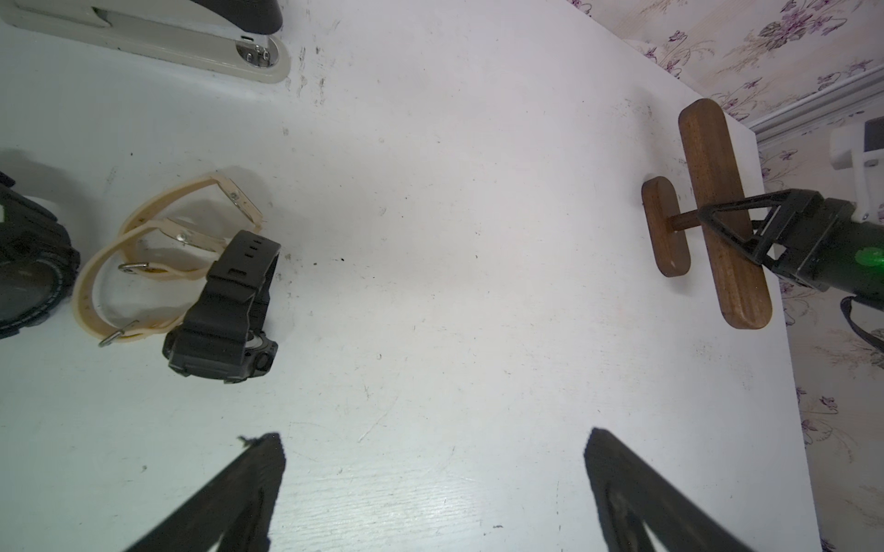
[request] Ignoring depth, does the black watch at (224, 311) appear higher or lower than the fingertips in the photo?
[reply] The black watch at (224, 311) is higher in the photo.
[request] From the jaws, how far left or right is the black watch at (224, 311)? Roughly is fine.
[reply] Approximately 0.10 meters to the left.
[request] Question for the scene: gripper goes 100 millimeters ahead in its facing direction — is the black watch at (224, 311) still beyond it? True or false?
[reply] false
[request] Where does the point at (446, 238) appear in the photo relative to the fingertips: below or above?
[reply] The point at (446, 238) appears above the fingertips in the photo.
